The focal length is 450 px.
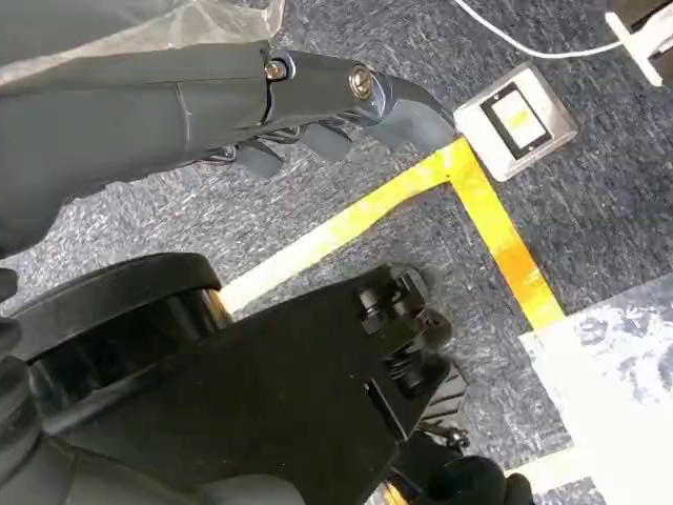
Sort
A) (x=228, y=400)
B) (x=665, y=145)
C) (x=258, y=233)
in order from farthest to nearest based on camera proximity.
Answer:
(x=258, y=233), (x=665, y=145), (x=228, y=400)

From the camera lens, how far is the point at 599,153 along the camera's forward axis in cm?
56.3

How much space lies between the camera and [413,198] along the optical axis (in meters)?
0.632

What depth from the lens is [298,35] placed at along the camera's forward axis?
66.1 centimetres

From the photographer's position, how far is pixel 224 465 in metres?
0.157

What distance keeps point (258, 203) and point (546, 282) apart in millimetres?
427

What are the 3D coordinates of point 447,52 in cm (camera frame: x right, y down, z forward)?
(14.7, -26.7, 60.4)

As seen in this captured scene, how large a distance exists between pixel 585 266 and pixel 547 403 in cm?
18.8

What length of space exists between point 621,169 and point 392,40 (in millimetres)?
339

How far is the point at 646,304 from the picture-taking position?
1.836 ft

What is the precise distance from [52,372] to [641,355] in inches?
25.12

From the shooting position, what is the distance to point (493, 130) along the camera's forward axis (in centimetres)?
59.4

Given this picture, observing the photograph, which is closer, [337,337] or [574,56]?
[337,337]

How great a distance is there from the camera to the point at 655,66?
537 mm

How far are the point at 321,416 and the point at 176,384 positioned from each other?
0.212 feet

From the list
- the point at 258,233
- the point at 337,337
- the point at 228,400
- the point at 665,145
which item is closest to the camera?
the point at 228,400

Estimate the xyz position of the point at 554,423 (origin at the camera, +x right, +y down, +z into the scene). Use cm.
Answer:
(29.0, 22.8, 60.0)

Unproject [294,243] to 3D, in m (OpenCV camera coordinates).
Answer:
(-0.064, -0.013, 0.690)

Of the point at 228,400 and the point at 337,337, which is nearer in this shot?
the point at 228,400

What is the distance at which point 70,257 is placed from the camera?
0.827 meters

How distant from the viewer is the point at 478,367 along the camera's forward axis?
2.048 ft

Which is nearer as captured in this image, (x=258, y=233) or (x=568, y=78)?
(x=568, y=78)

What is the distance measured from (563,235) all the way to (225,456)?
0.544 m
